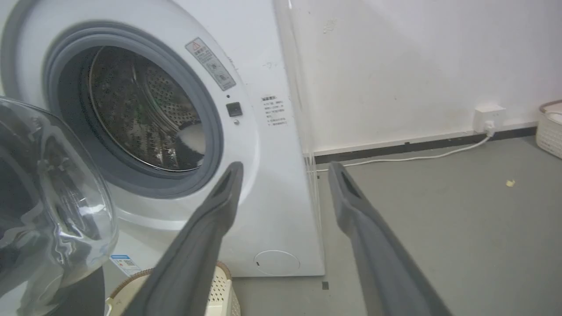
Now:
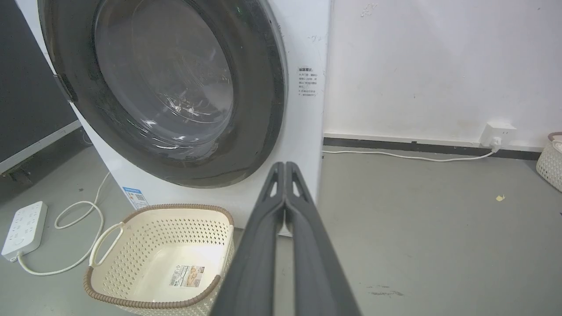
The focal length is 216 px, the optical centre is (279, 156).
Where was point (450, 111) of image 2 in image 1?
[435, 105]
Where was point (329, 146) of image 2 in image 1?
[322, 164]
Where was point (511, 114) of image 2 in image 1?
[496, 95]
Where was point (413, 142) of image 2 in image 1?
[406, 143]
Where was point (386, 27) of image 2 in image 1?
[350, 38]
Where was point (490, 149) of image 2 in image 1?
[485, 134]
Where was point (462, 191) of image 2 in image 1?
[470, 183]
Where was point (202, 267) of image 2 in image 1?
out of view
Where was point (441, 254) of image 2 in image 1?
[466, 260]
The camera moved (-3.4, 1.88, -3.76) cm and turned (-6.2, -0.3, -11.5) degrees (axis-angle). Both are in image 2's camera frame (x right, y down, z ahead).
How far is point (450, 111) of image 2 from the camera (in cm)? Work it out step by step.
Same point in image 1: (435, 105)
Lens distortion: small
With the camera's turn undone = (435, 105) rotated by (6.2, 0.3, 11.5) degrees = (450, 113)
Parallax in y = 113 - 111 = 2 px, too small to triangulate
Estimated depth: about 81.5 cm
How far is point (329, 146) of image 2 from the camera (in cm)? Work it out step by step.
Same point in image 1: (322, 164)
Lens distortion: small
With the camera's turn undone = (322, 164) rotated by (6.2, 0.3, 11.5) degrees = (323, 149)
Parallax in x = 323 - 329 = -6 px, too small to triangulate
Estimated depth: about 101.8 cm
